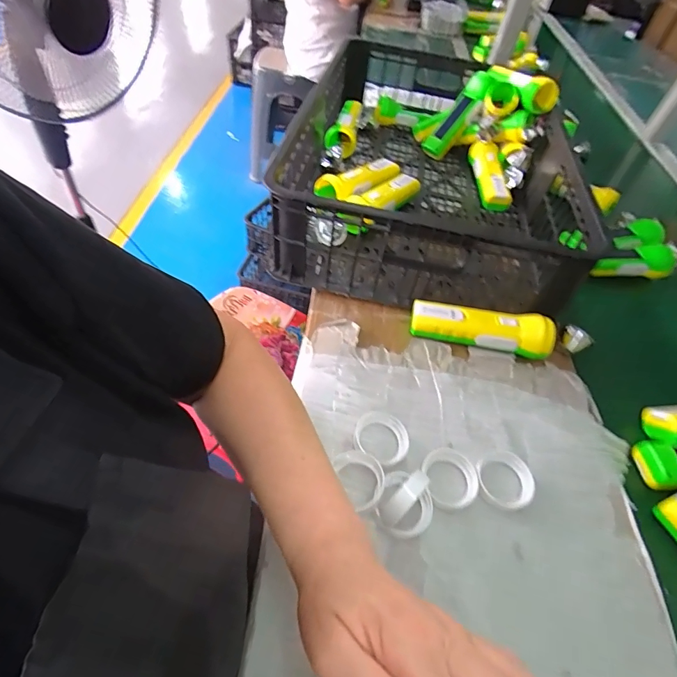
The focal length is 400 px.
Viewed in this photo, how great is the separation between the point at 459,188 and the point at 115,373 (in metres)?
0.650

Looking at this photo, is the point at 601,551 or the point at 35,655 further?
the point at 601,551

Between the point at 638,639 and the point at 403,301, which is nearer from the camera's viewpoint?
the point at 638,639

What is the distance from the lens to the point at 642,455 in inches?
15.84

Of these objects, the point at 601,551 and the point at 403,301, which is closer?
the point at 601,551

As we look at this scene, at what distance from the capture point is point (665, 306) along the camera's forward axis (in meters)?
0.705

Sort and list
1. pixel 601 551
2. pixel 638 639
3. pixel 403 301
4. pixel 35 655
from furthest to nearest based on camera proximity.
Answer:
pixel 403 301 → pixel 601 551 → pixel 638 639 → pixel 35 655

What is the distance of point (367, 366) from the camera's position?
46.3 cm

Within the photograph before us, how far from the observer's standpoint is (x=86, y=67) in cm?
79.1

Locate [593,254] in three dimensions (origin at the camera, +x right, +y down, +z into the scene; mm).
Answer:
(249, -82, 395)

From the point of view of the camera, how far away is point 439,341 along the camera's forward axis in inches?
19.40

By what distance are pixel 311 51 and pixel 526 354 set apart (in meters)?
1.304

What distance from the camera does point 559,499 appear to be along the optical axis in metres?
0.380

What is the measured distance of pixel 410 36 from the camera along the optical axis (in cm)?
108.3

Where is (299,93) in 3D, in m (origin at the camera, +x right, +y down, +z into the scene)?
(-0.134, -0.846, 1.394)

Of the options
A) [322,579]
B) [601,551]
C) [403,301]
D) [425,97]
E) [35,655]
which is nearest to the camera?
[35,655]

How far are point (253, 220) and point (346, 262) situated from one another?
0.925 m

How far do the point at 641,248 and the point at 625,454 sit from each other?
317 millimetres

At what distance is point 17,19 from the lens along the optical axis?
2.100 ft

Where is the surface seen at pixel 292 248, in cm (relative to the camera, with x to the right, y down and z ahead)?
(-5.6, -11.0, 49.5)

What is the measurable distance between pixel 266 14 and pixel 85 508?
1.754 meters

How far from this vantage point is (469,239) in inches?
16.79

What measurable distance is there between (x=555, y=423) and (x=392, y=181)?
41.6 cm
